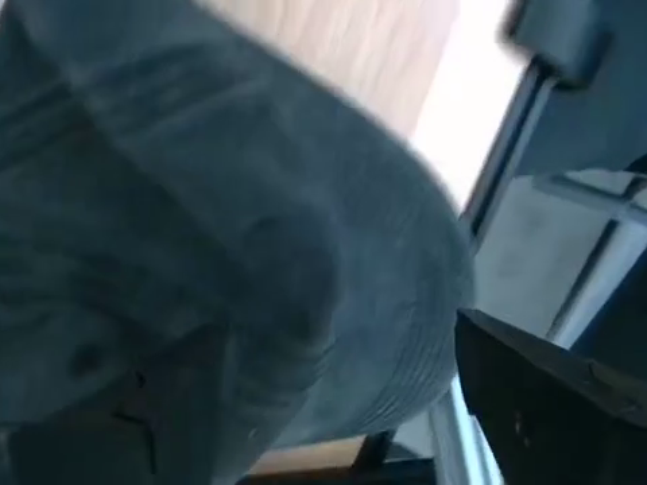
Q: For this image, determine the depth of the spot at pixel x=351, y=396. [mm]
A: around 169 millimetres
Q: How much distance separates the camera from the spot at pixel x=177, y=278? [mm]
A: around 130 millimetres
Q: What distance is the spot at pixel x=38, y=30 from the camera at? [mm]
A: around 108 millimetres
